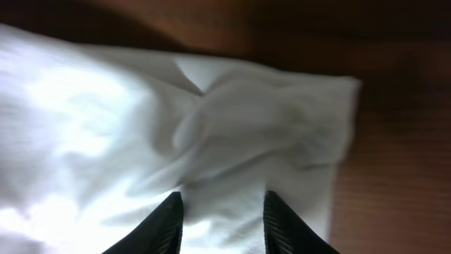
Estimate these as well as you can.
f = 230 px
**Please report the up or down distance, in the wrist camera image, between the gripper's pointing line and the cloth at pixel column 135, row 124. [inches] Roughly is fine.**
up by 1

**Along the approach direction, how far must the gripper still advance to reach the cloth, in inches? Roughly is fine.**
1

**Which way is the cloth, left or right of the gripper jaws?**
left

